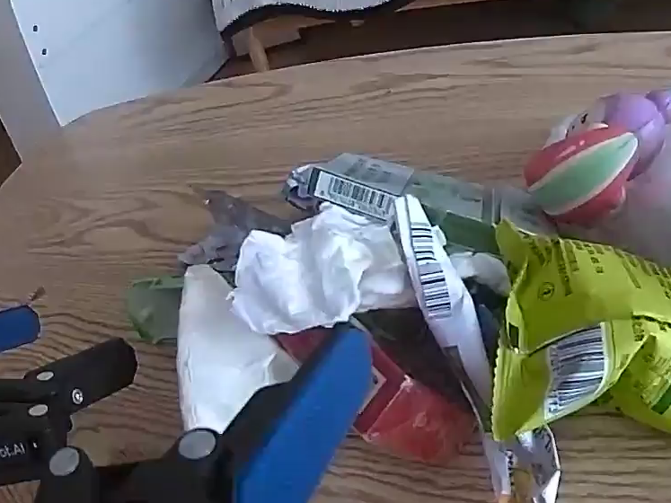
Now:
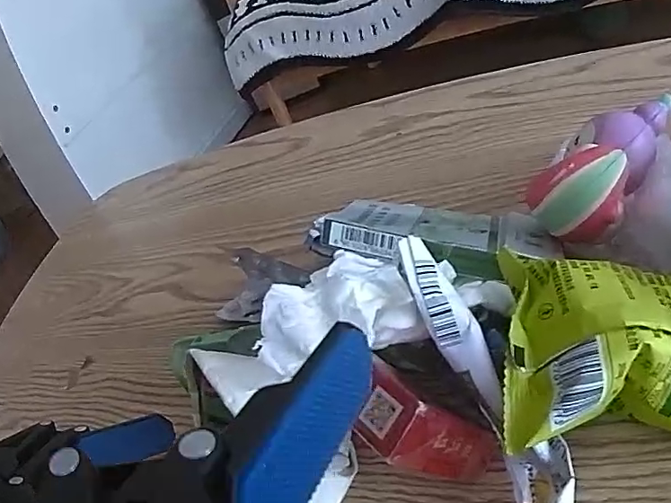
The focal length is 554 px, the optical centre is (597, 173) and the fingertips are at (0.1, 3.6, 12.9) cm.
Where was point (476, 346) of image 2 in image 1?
[467, 321]
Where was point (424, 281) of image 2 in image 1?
[418, 245]
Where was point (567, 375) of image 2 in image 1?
[566, 361]
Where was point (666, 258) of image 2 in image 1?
[666, 250]
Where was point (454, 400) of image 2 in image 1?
[433, 375]
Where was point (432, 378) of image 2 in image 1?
[410, 350]
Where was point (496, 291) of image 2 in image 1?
[488, 265]
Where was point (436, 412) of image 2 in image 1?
[419, 389]
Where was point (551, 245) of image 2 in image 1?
[546, 224]
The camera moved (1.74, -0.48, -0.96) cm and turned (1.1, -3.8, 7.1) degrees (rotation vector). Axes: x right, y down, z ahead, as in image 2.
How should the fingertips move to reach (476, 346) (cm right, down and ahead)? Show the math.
Same point in image 1: (467, 321)
Lens distortion: small
Corrected for the turn = (467, 321) rotated by (-1.1, 3.8, -7.1) degrees = (524, 343)
Disparity in x = 524 - 476 = 48 px
Pixels from centre = 524 - 597 = -73 px
Depth = (focal length * move right - pixels from centre * move ahead) / disparity = (554 * 1.74 - (-73) * (-0.96)) / 48 = (963.96 - 70.08) / 48 = 893.88 / 48 = 18.6 cm
Right of the camera ≈ -4.3 cm
Down from the camera ≈ 6.1 cm
From the fingertips = (right, down, depth) - fingertips = (-4.3, 6.1, 18.6) - (0.1, 3.6, 12.9) = (-4.4, 2.5, 5.7) cm
Between the fingers? no
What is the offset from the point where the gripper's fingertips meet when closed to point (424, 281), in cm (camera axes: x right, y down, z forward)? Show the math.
Same point in image 1: (418, 245)
Lens distortion: small
Corrected for the turn = (418, 245) rotated by (-1.1, 3.8, -7.1) degrees = (468, 273)
Disparity in x = 468 - 424 = 44 px
Pixels from centre = 468 - 597 = -129 px
Depth = (focal length * move right - pixels from centre * move ahead) / disparity = (554 * 1.74 - (-129) * (-0.96)) / 44 = (963.96 - 123.84) / 44 = 840.12 / 44 = 19.1 cm
Right of the camera ≈ -6.3 cm
Down from the camera ≈ 3.9 cm
From the fingertips = (right, down, depth) - fingertips = (-6.3, 3.9, 19.1) - (0.1, 3.6, 12.9) = (-6.4, 0.3, 6.2) cm
Between the fingers? no
